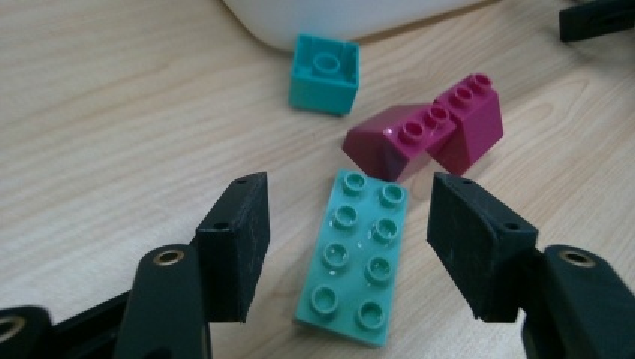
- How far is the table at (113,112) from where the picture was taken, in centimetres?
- 14.7 cm
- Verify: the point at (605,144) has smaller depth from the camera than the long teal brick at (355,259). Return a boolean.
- false
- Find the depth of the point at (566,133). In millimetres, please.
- 190 mm
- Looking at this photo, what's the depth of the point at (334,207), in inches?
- 5.1 in
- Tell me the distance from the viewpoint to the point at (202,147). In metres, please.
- 0.145 m
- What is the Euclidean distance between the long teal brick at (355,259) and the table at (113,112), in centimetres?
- 12.6 cm
